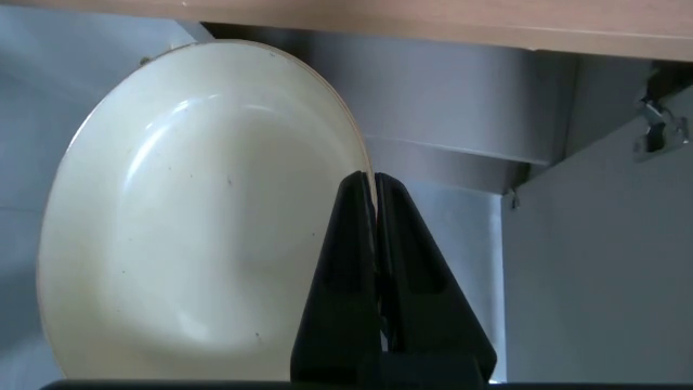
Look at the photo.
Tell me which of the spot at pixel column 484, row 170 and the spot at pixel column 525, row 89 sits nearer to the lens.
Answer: the spot at pixel column 525, row 89
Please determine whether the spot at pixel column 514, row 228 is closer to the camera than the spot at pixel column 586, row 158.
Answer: no
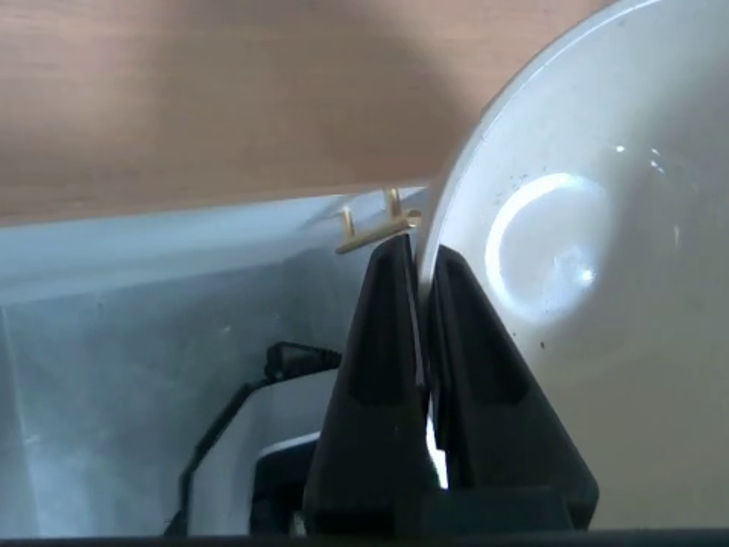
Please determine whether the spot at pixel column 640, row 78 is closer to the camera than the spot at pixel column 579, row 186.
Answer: yes
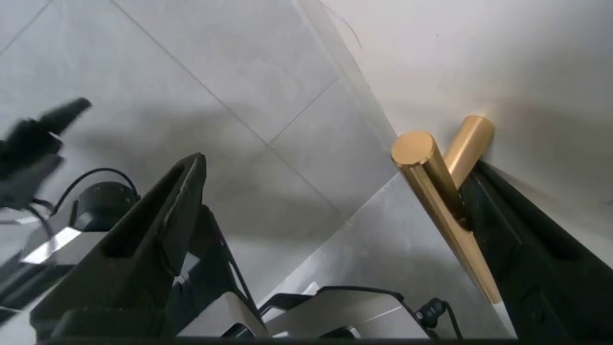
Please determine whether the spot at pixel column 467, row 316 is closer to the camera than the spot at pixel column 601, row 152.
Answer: no
